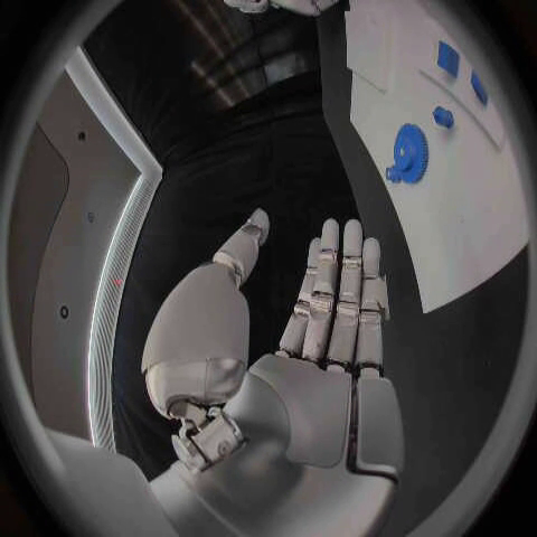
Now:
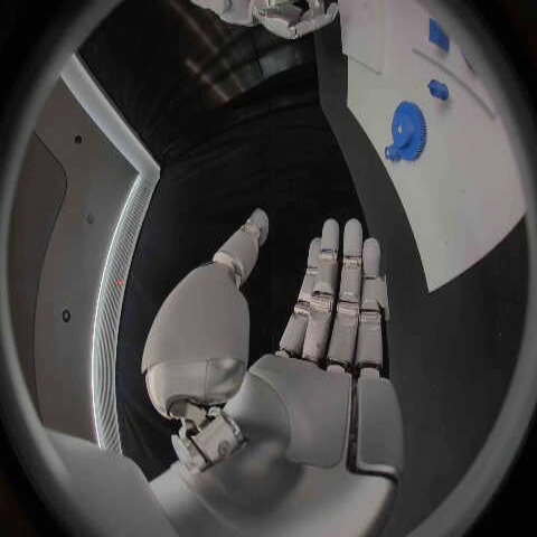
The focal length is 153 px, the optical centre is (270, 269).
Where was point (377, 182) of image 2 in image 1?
[377, 200]
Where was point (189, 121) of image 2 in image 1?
[193, 124]
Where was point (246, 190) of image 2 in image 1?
[248, 197]
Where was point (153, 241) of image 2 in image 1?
[154, 242]
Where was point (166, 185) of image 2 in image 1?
[167, 186]
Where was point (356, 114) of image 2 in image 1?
[358, 129]
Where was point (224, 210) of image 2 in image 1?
[225, 216]
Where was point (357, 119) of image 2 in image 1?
[359, 134]
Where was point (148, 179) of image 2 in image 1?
[150, 180]
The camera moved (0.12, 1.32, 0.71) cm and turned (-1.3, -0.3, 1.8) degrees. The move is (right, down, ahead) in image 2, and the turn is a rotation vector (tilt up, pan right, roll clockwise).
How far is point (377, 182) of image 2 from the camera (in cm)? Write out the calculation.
Same point in image 1: (377, 200)
Lens distortion: too large to triangulate
Depth: about 24.2 cm
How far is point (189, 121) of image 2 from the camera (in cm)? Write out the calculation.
Same point in image 1: (193, 124)
Lens distortion: too large to triangulate
Depth: about 117.2 cm
